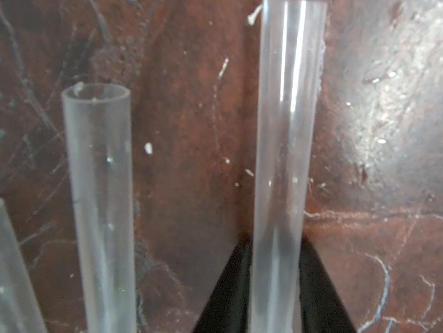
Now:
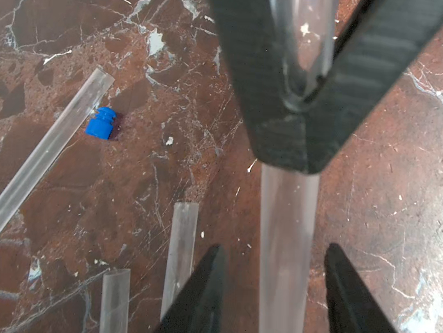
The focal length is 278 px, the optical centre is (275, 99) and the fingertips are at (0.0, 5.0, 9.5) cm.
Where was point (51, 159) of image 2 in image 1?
out of view
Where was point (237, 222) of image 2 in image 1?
[224, 131]
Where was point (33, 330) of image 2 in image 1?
out of view
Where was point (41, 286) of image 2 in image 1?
out of view
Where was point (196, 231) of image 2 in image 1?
[133, 142]
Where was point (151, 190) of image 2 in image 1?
out of view
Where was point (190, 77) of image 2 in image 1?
out of view
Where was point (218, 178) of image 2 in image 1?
[171, 34]
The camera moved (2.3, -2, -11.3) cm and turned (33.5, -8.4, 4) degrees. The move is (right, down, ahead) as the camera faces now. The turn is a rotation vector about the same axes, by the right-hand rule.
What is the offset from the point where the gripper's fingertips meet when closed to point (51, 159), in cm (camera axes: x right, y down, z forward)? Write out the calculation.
Match in image 1: out of view, so can't triangulate
Depth by eye: about 20.9 cm
Right of the camera: about -16.9 cm
Down from the camera: about 4.2 cm
From the fingertips = (right, down, depth) - fingertips = (-16.9, 4.2, 20.9) - (0.0, 5.0, 9.5) = (-16.9, -0.8, 11.4) cm
Is that point where the fingertips would close? no
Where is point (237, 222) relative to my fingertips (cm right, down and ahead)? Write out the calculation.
Match in image 1: (224, 131)
Lens distortion: small
With the camera's turn undone = (224, 131) rotated by (-33.5, 8.4, -4) degrees = (268, 334)
Disparity in y = 334 - 222 = 112 px
Pixels from centre = 334 - 99 = 235 px
Depth = (focal length * move down - pixels from centre * move ahead) / disparity = (278 * (-2) - 235 * (-11.3)) / 112 = (-556 - (-2655.5)) / 112 = 2099.5 / 112 = 18.7 cm
Right of the camera: about -2.6 cm
Down from the camera: about 7.8 cm
From the fingertips = (right, down, depth) - fingertips = (-2.6, 7.8, 18.7) - (0.0, 5.0, 9.5) = (-2.6, 2.8, 9.2) cm
Is that point where the fingertips would close? no
